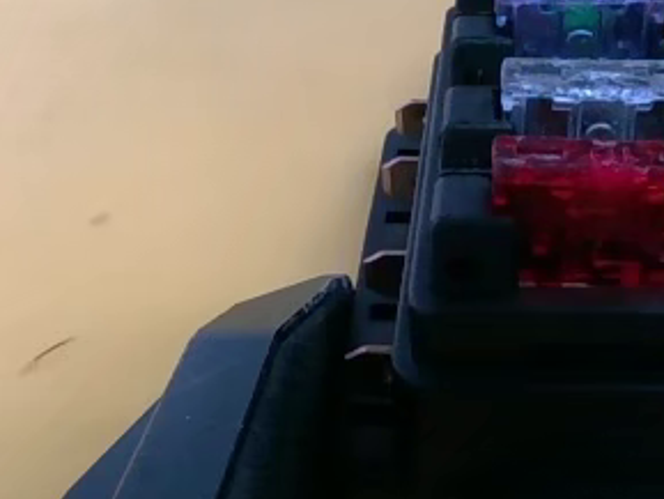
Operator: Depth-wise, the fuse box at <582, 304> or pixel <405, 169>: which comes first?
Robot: the fuse box at <582, 304>
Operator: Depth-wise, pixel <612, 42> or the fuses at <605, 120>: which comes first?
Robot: the fuses at <605, 120>
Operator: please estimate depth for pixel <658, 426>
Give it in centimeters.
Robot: roughly 7 cm
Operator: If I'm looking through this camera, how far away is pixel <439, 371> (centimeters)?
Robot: roughly 8 cm
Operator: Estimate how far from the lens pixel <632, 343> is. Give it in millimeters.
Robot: roughly 74 mm
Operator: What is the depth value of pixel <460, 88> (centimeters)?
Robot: roughly 10 cm
